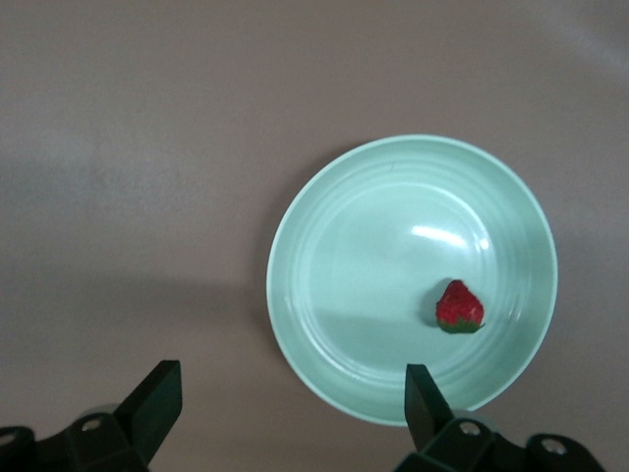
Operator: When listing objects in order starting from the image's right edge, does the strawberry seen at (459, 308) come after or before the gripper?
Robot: before
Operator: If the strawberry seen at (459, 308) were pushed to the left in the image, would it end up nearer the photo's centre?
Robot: yes
